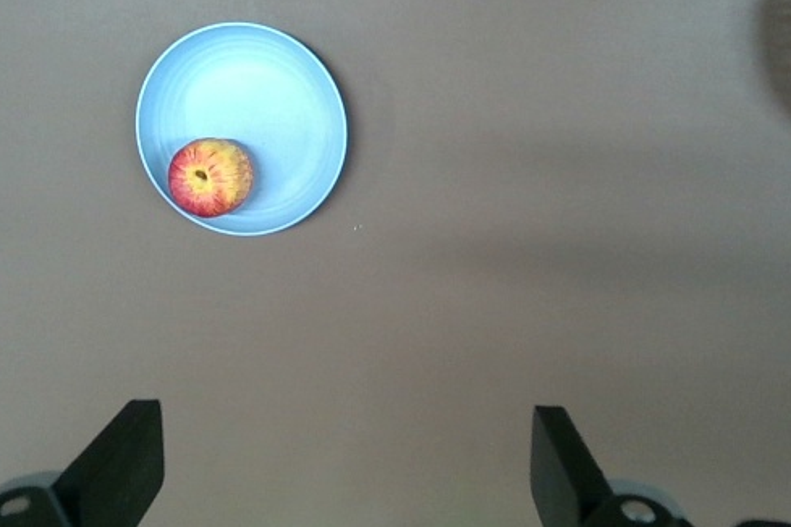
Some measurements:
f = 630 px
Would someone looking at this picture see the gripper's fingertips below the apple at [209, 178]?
Yes.
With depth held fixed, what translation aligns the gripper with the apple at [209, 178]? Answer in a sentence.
It needs 15.0 centimetres left and 5.0 centimetres up.
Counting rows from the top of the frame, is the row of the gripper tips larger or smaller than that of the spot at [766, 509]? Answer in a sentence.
The row number is smaller for the gripper tips.
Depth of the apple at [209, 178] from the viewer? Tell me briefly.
55.9 centimetres.
